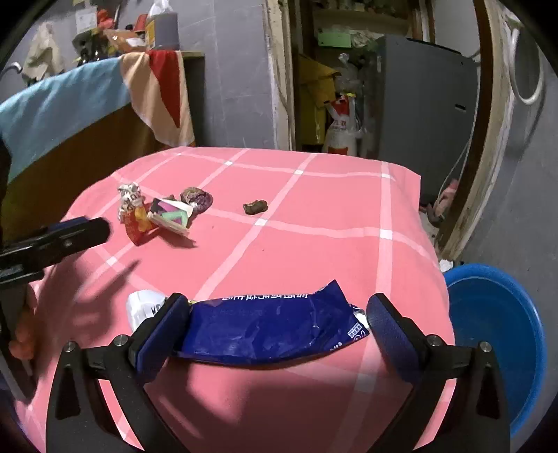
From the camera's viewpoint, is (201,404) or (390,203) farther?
(390,203)

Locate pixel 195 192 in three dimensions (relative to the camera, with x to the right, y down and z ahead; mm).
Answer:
(-85, -42, 213)

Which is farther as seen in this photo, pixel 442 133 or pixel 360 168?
pixel 442 133

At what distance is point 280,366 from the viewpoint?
0.301 ft

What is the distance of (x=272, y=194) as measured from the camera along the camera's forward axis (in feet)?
0.737

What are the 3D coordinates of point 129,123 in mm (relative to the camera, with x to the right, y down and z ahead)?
(-309, -230, 328)

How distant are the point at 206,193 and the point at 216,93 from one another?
526mm

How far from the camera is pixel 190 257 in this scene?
158mm

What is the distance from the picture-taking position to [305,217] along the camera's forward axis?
18.7cm

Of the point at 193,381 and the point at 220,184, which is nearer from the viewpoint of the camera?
the point at 193,381

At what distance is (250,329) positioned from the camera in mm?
93

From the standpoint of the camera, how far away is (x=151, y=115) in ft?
1.217

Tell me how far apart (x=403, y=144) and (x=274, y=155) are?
808mm

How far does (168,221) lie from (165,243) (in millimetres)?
22

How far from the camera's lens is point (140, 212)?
164 millimetres

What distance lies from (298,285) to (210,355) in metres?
0.068

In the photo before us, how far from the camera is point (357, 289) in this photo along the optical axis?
117mm
